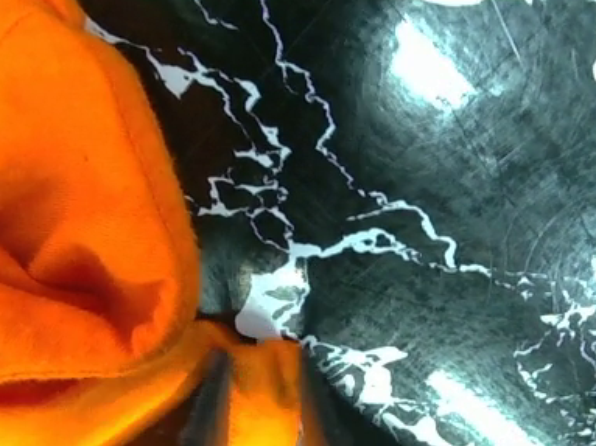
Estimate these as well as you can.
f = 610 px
Question: Find the distance between point (551, 153) and the camera. In mm, please.
Answer: 122

Question: Which is the more distant of point (178, 303) and point (212, 196)?
Answer: point (212, 196)

Question: For point (288, 274) and point (66, 219), which is farther from the camera?
Answer: point (288, 274)

Question: What's the distance from my viewpoint to point (287, 179)? In mm, please.
Answer: 125

